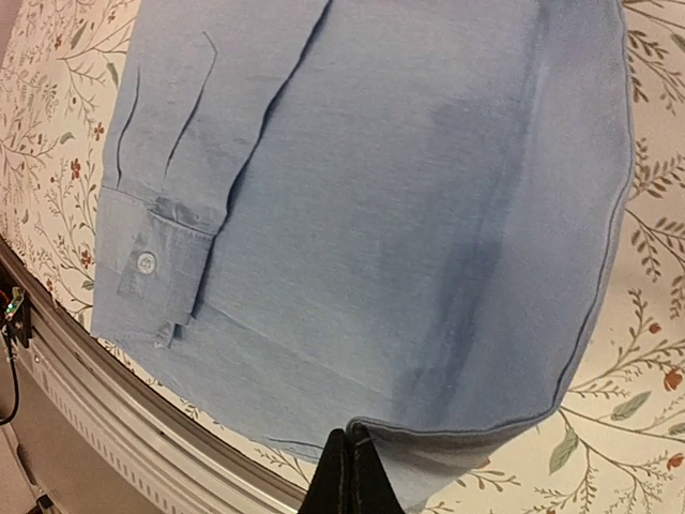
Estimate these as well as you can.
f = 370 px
Pixel x=231, y=357 is how far from pixel x=182, y=112?
A) 14cm
B) 22cm
Answer:
A
which one closer to camera, pixel x=182, y=112 or pixel x=579, y=413?
A) pixel x=579, y=413
B) pixel x=182, y=112
Answer:
A
Pixel x=303, y=486: more than 9cm from the lens or not?
A) No
B) Yes
Answer:
B
Find the distance between pixel x=283, y=293 and the camera.
A) 18cm
B) 8cm
Answer:
A
When you look at this photo, can you tell me which of the two, pixel x=231, y=357 or pixel x=650, y=319, is positioned farther away from the camera that took it?
A) pixel x=231, y=357
B) pixel x=650, y=319
Answer:
A
If you measured straight from pixel x=650, y=319 to pixel x=579, y=413 with a ruler, what would you get?
A) 11cm
B) 6cm
Answer:
B
How far from the camera would you say pixel x=148, y=439 is?
A) 7cm
B) 13cm
C) 4cm
D) 25cm
Answer:
D
